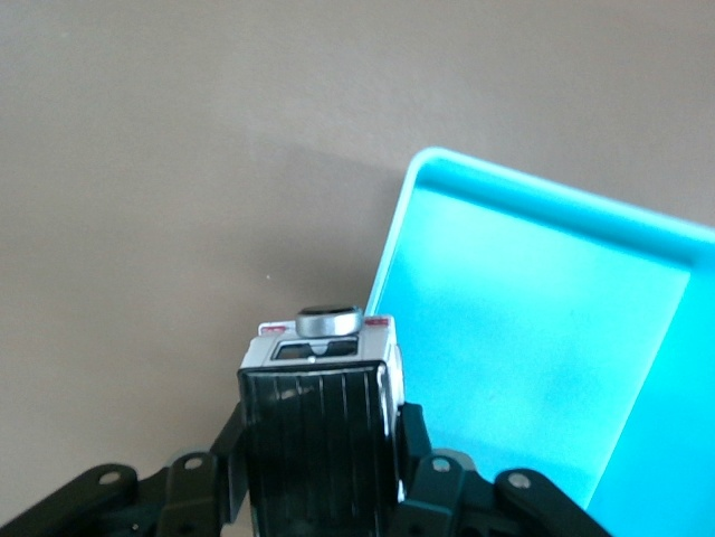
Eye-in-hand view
### How far are the turquoise bin at (525, 323) and the point at (507, 263) from each other?
A: 1.1 cm B: 5.0 cm C: 2.4 cm
B: 5.0 cm

### what is distance of the turquoise bin at (525, 323) to the camera
A: 15.9 cm B: 33.8 cm
B: 33.8 cm

### What distance separates the point at (142, 310) from the camera?
A: 68.2 cm B: 35.6 cm C: 249.5 cm D: 130.4 cm
B: 35.6 cm

### Now find how far the point at (86, 283) is from the point at (142, 310).
A: 2.4 cm B: 11.2 cm C: 5.1 cm
C: 5.1 cm

### Say the depth of the point at (86, 283).
A: 18.2 cm B: 135.9 cm C: 69.5 cm D: 35.5 cm
D: 35.5 cm

### Estimate the real-world distance between the point at (346, 134) and the point at (646, 285).
A: 25.5 cm B: 14.8 cm C: 8.5 cm
A: 25.5 cm

